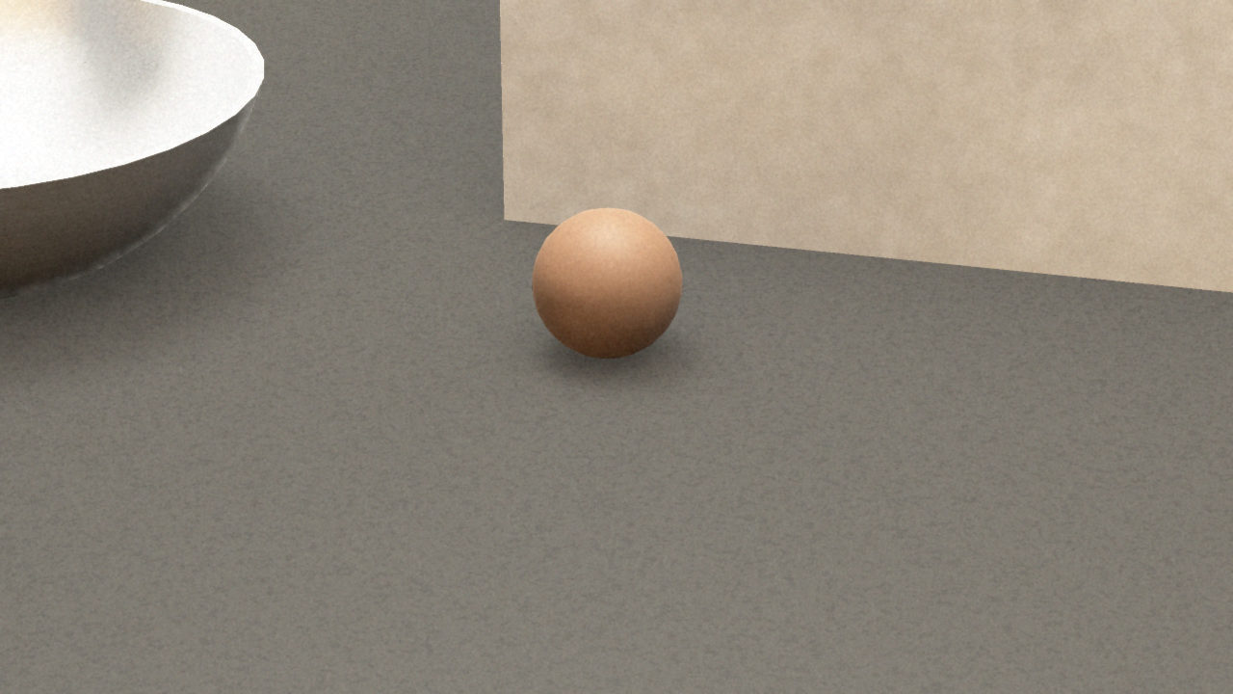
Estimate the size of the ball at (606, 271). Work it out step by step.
Real size ≈ 3.6 cm
Endpoints: (606, 208), (606, 358)
Apparent size = 358 - 208 = 150 px
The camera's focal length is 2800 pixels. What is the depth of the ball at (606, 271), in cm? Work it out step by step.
Distance from the camera = focal length · real size / apparent size = 2800 · 3.6 / 150 = 67.2 cm
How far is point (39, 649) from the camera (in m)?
0.56
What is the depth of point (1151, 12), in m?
0.69
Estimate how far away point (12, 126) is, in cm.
79.1
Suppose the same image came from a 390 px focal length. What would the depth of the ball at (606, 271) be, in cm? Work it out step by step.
Distance from the camera = focal length · real size / apparent size = 390 · 3.6 / 150 = 9.4 cm
